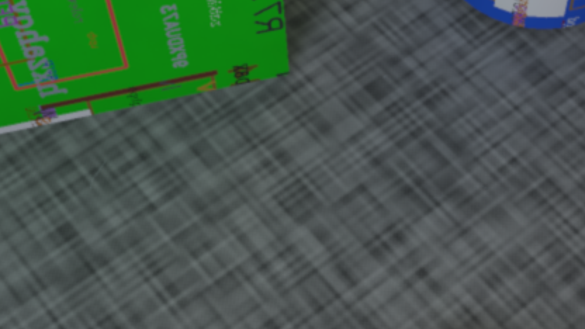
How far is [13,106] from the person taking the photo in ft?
1.48

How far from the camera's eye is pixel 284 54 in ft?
1.51

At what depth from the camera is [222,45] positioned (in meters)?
0.45

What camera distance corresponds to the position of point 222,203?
1.455ft

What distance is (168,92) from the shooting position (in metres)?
0.46

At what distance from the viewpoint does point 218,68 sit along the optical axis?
458 millimetres

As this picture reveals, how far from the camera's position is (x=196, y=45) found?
1.457ft
